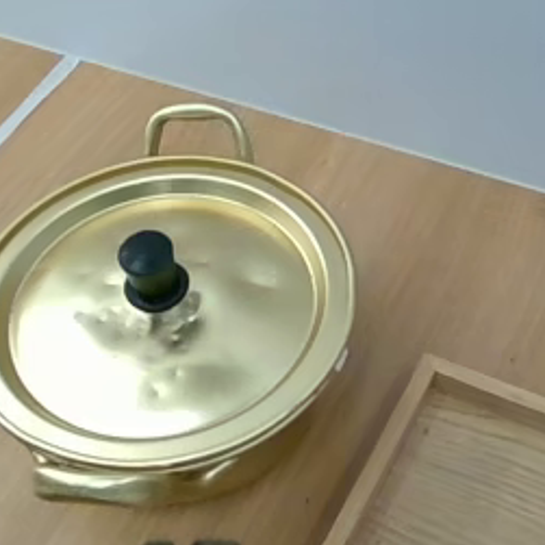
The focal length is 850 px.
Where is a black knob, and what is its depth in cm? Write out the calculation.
Location: (157, 281)
Edges: (132, 237), (167, 307)
Apparent size = sqrt((167 - 132)^2 + (307 - 237)^2) = 78 px
Physical size: about 3.2 cm
Depth = focal length * physical size / apparent size = 850 * 3.2 / 78 = 34.9 cm
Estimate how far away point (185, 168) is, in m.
0.407
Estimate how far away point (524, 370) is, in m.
0.414
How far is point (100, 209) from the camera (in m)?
0.405
